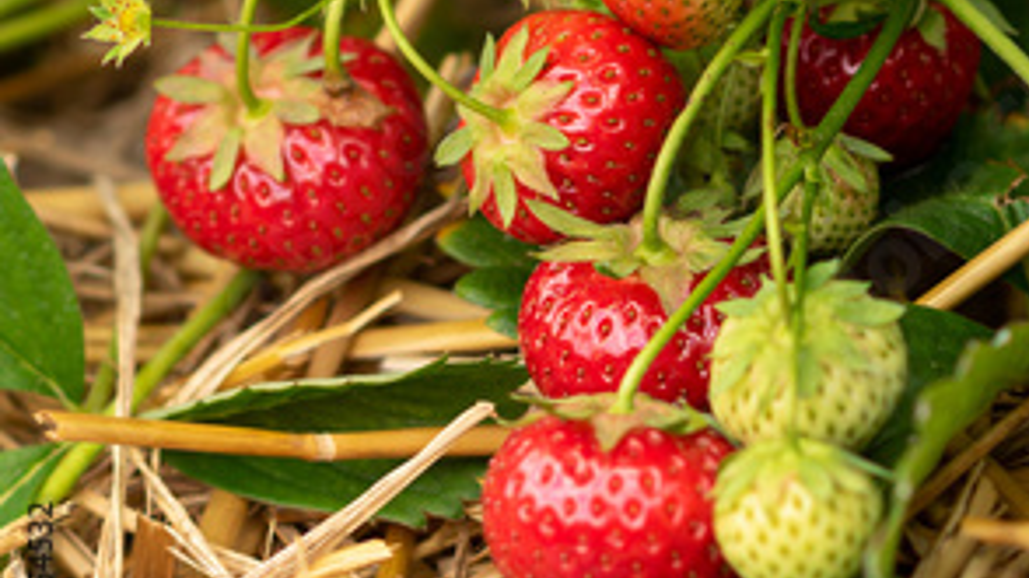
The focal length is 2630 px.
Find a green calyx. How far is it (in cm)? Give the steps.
Position in the image: (271, 110)
Endpoints: (173, 145), (369, 92)
Span in pixels = sqrt((369 - 173)^2 + (145 - 92)^2) = 203 px
Actual span ≈ 2.7 cm
Depth = focal length * actual span / span in pixels = 2630 * 2.7 / 203 = 35.0 cm
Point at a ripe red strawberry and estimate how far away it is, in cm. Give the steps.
Position in the image: (288, 152)
Endpoints: (148, 162), (425, 141)
Span in pixels = sqrt((425 - 148)^2 + (162 - 141)^2) = 278 px
Actual span ≈ 3.7 cm
Depth = focal length * actual span / span in pixels = 2630 * 3.7 / 278 = 35.0 cm
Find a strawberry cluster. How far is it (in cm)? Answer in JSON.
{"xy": [638, 232], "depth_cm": 31.2}
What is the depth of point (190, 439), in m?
0.334
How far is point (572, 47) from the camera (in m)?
0.319
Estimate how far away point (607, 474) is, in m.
0.288
